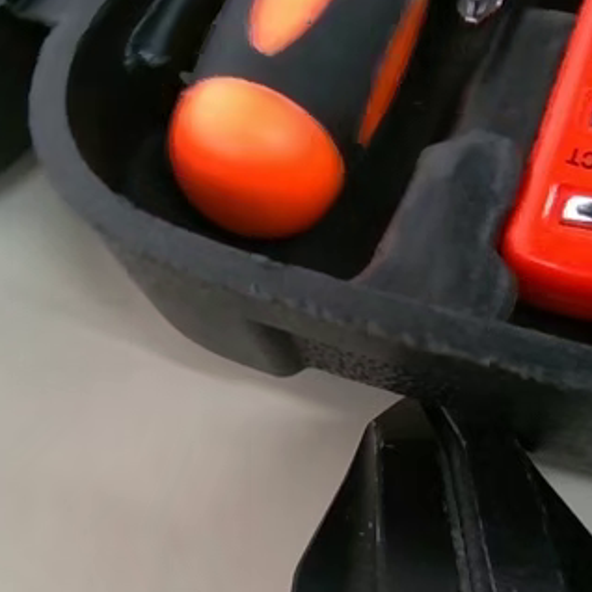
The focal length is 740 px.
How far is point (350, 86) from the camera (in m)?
0.096
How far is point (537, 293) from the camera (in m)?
0.085
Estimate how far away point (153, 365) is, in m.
0.109
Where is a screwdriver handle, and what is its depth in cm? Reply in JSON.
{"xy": [267, 110], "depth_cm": 9.1}
